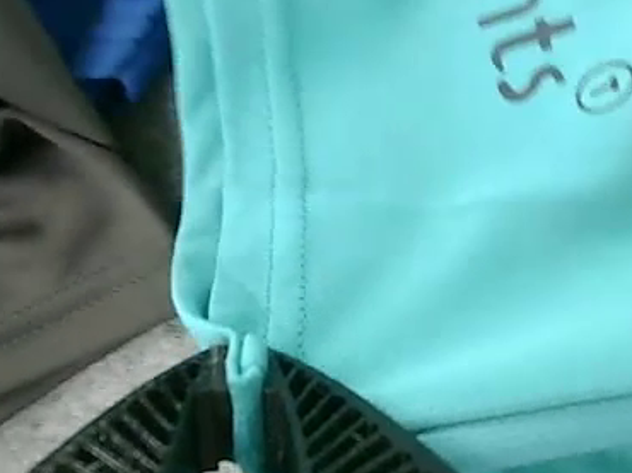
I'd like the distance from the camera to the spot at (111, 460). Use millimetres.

Roughly 97 mm from the viewpoint.

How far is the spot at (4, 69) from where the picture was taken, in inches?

5.9 in.

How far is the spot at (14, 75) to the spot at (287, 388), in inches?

roughly 3.4 in

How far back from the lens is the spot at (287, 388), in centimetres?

11.8 cm from the camera.

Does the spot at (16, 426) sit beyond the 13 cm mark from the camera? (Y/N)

Y

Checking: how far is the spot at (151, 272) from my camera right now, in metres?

Looks like 0.186 m.

